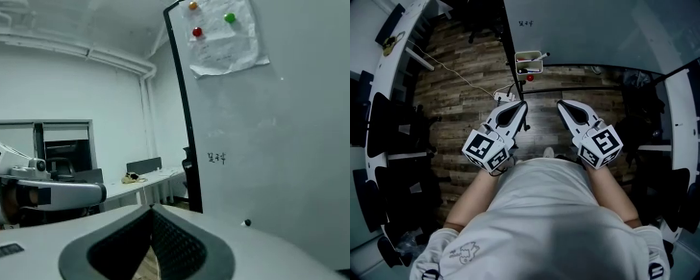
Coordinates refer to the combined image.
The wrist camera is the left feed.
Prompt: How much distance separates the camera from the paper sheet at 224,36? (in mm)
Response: 336 mm

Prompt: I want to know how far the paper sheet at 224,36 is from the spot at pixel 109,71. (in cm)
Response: 258.5 cm

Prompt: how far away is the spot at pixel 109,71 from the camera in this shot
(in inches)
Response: 91.6 in

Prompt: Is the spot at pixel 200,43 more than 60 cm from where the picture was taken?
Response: nope

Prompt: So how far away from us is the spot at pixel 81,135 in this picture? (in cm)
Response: 198.7 cm

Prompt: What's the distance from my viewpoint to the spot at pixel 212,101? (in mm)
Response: 380 mm

